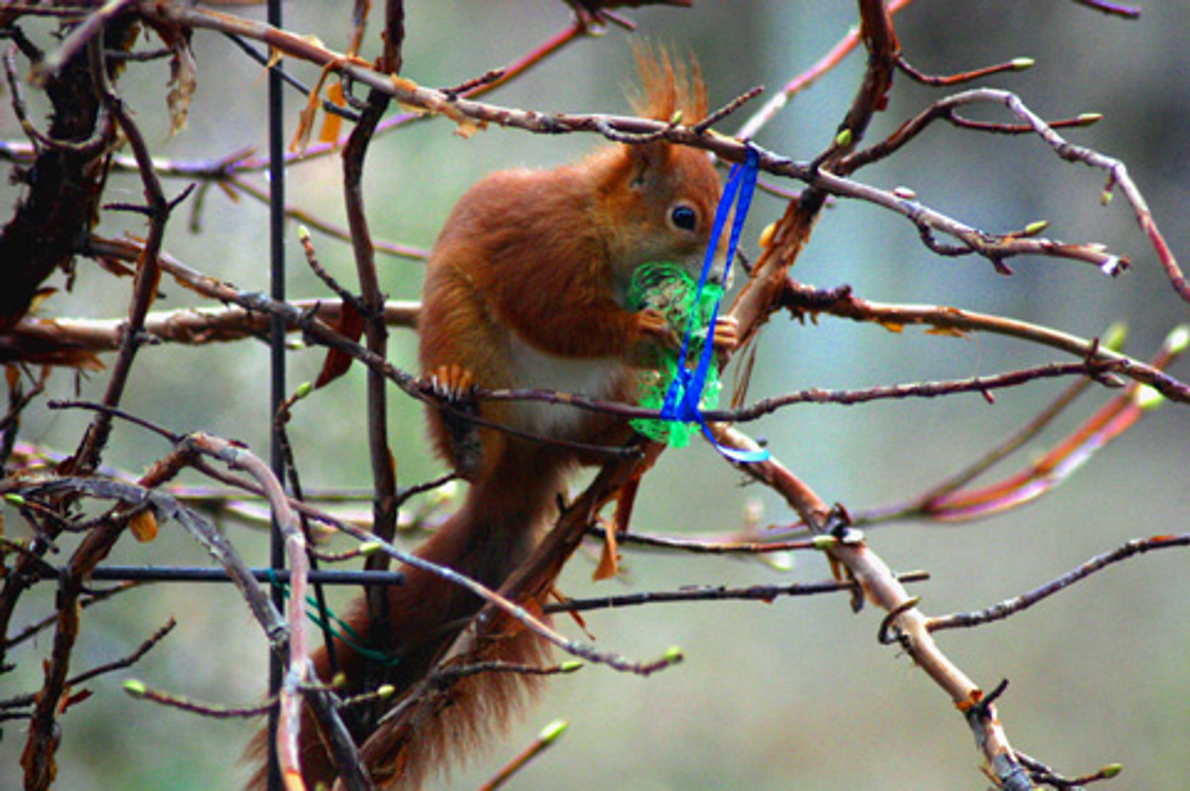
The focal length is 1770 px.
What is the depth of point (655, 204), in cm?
106.5
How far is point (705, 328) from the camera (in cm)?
80.2
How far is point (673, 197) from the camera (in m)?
1.065
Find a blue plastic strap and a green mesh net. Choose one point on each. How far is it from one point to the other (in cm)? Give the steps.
Blue plastic strap: pixel (697, 375), depth: about 74.8 cm
Green mesh net: pixel (680, 318), depth: about 87.7 cm
Offset in the image plane: about 3.0 cm
Depth offset = 87.7 - 74.8 = 12.9 cm
Straight-line distance = sqrt(offset in the image plane^2 + depth offset^2) = sqrt(3.0^2 + 12.9^2) = 13.2 cm
